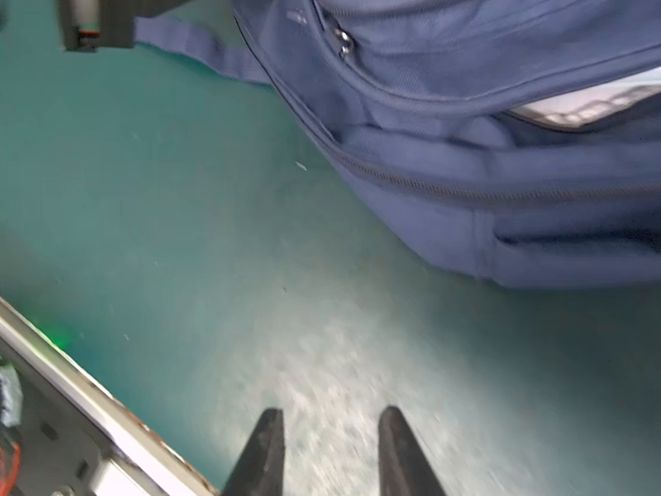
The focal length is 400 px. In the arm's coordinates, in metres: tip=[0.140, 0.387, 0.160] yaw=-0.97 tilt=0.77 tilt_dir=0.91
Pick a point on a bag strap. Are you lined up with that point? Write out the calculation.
Bag strap: pixel (173, 35)
Spot straight below the gripper: (389, 361)
Gap right in the picture ~ -0.151 m
Gap up in the picture ~ 0.219 m
Picture right, in the arm's axes = (cos(yaw), sin(yaw)) = (cos(-0.97), sin(-0.97)) = (0.565, -0.825)
Picture up, in the arm's axes = (-sin(yaw), cos(yaw)) = (0.825, 0.565)
Move = gap right * picture right + gap up * picture up = -0.151 * (0.565, -0.825) + 0.219 * (0.825, 0.565) = (0.095, 0.248) m
Goal = tip + move = (0.140, 0.387) + (0.095, 0.248) = (0.235, 0.635) m
Length of the move = sqrt(0.095**2 + 0.248**2) = 0.266 m
Lined up (within 0.02 m)? 0.266 >= 0.02, so no
